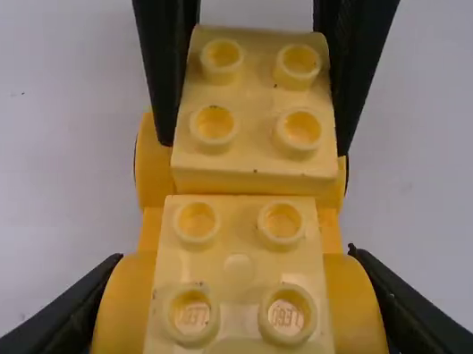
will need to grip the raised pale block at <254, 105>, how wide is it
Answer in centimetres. Roughly 3.2 centimetres
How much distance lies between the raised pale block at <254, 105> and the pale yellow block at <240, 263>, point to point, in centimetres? Roughly 3.1 centimetres
